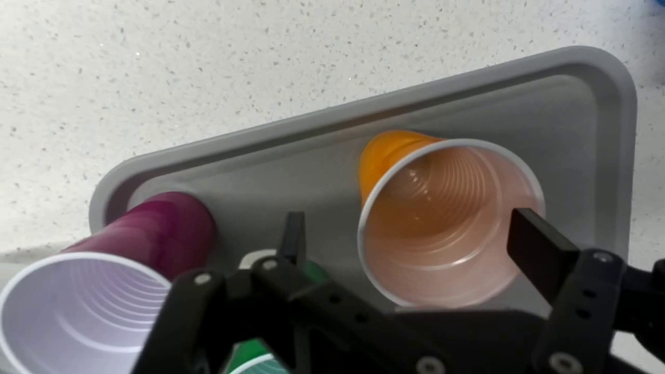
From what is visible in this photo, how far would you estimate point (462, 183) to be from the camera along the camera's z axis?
0.813 feet

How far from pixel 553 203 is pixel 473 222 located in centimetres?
13.5

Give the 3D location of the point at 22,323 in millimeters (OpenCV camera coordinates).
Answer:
(-155, 69, 187)

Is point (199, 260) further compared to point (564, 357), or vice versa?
point (199, 260)

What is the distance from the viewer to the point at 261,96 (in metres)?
0.270

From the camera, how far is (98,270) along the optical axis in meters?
0.229

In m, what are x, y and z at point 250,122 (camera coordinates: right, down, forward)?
(-0.063, -0.044, 0.276)

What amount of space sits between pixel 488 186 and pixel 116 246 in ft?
0.649

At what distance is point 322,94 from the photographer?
0.274 meters

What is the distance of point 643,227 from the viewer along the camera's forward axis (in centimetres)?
34.3

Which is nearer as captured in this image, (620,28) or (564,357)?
(564,357)

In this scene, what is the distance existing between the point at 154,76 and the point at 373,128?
15.7cm

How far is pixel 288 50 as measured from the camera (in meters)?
0.261

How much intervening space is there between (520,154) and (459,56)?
9.5cm

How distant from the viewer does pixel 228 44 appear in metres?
0.256

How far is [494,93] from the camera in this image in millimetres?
284

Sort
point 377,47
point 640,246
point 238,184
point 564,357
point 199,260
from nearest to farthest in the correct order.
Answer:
point 564,357
point 199,260
point 377,47
point 238,184
point 640,246

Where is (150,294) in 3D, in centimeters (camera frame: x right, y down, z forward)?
(-12.1, 7.3, 24.7)

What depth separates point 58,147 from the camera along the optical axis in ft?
0.882

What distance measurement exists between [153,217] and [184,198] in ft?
0.153

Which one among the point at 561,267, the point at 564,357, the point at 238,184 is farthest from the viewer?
the point at 238,184

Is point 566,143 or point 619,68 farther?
point 566,143

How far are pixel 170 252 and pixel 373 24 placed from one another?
0.195m
